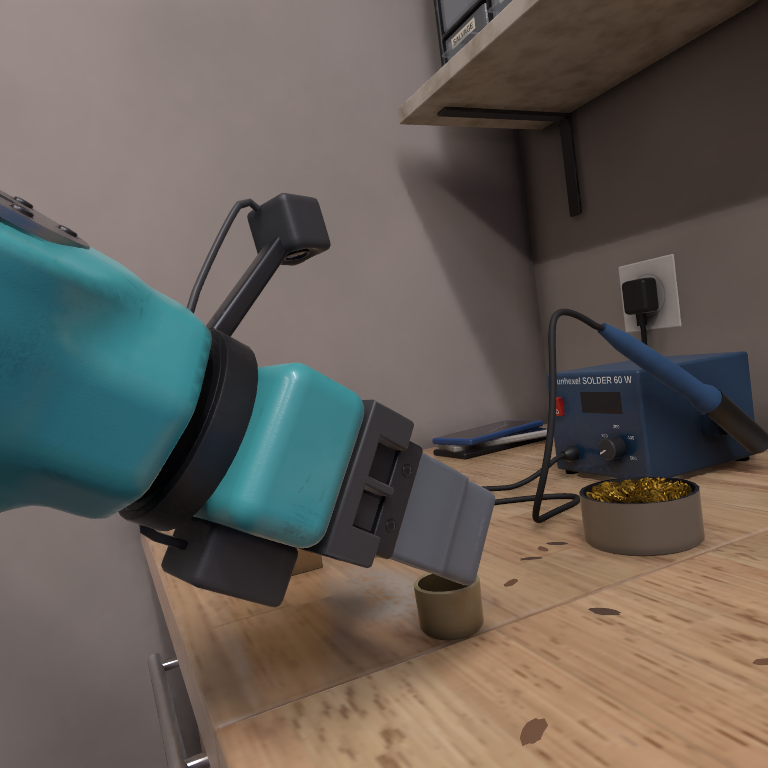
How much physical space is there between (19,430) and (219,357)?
62 mm

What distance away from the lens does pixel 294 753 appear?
0.215 metres

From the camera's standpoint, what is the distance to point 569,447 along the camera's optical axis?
21.97 inches

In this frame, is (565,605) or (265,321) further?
(265,321)

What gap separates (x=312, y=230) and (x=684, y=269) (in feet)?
1.858

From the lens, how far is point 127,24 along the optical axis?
0.695 metres

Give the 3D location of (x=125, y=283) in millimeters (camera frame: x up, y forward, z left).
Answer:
(28, 176, 72)

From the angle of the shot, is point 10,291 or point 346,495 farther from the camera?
point 346,495

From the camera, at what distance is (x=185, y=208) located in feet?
2.356

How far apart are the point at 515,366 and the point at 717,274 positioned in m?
0.307

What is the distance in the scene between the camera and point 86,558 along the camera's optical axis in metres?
0.671

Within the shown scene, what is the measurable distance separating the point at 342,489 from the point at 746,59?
63.7cm

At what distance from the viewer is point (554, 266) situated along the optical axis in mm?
882

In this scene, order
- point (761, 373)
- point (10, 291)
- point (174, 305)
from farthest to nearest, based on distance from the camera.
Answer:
1. point (761, 373)
2. point (174, 305)
3. point (10, 291)

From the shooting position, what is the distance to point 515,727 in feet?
0.699

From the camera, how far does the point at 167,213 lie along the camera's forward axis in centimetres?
71.0

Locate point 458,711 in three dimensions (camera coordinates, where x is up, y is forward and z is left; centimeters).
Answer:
(-11.8, 22.7, -2.7)

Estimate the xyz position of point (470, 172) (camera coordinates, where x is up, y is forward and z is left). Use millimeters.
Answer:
(295, 878, -121)

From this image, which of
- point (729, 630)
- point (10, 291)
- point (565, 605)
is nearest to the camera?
point (10, 291)

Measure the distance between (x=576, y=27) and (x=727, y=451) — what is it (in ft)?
1.338

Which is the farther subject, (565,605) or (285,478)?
(565,605)

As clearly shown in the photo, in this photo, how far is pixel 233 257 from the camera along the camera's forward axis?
0.740 m

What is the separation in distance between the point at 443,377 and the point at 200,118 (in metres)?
0.437
